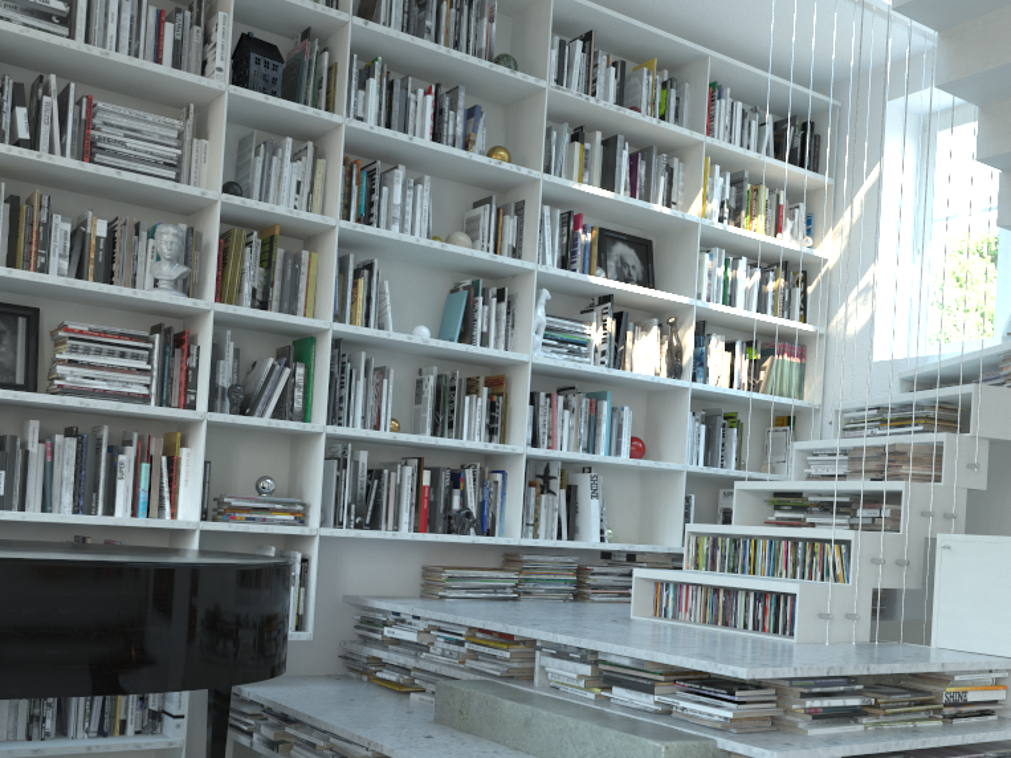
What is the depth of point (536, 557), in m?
4.994
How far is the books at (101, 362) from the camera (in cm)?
390.7
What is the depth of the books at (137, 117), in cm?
395.2
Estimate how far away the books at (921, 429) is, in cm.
446.1
